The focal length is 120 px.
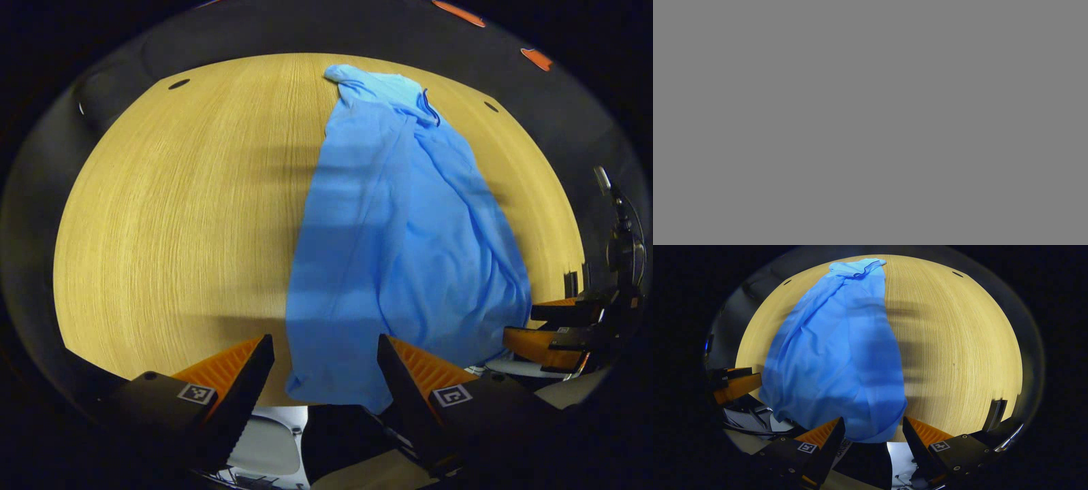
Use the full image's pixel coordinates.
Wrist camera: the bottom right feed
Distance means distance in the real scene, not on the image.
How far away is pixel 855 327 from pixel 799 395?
16.3 cm

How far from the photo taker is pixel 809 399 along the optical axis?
0.162 meters

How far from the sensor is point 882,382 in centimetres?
14.9

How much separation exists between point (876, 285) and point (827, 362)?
0.215 meters

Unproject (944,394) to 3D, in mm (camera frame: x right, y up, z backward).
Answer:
(111, -45, -142)

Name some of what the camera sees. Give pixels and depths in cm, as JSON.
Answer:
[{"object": "table", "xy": [956, 346], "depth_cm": 15.3}]

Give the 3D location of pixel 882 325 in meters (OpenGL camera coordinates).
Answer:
(0.018, 0.074, -0.167)

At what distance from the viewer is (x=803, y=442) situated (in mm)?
65

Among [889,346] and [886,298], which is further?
[886,298]

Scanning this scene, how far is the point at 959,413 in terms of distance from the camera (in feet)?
0.431

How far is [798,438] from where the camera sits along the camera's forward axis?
7.6 centimetres

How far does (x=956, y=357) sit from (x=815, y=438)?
0.229 metres

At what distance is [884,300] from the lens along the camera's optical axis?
18.5cm

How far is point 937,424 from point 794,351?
29.0cm

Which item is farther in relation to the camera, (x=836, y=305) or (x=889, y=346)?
(x=836, y=305)

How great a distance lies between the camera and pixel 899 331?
17.2cm

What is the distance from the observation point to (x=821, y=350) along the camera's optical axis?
0.573ft
